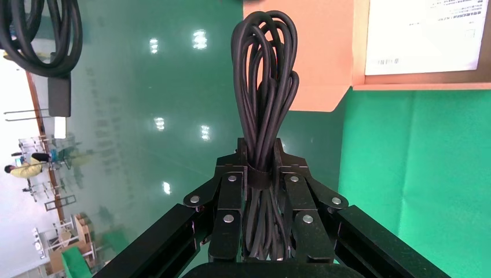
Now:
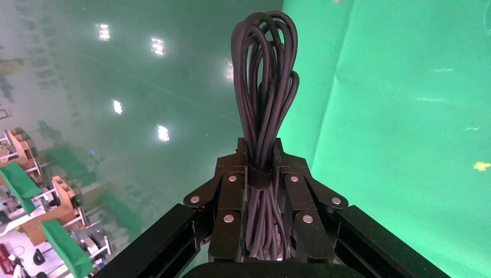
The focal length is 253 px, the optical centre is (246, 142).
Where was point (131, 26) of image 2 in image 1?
[203, 145]
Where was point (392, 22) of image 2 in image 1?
[448, 154]
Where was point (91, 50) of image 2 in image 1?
[165, 160]
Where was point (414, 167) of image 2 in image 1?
out of view
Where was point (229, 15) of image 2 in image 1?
[292, 142]
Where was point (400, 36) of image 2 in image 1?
[460, 165]
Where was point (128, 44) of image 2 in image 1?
[199, 158]
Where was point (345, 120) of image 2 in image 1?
[418, 238]
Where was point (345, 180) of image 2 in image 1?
out of view
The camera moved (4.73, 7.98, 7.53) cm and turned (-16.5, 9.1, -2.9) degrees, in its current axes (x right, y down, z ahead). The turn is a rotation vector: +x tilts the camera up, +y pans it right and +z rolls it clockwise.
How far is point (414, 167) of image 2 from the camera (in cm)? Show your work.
In image 1: out of view, so can't triangulate
Depth ≈ 38.9 cm
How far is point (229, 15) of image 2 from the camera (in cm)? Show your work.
In image 1: (292, 142)
Lens distortion: small
Without the rotation = (292, 142) rotated by (16.5, -9.1, 2.9) degrees = (254, 69)
Shift in y = 69 - 15 = 54 px
Pixels from centre = 69 - 142 = -73 px
Depth = (focal length × move down - pixels from centre × move ahead) / shift = (253 × 7.98 - (-73) × 7.53) / 54 = (2018.94 - (-549.69)) / 54 = 2568.63 / 54 = 47.6 cm
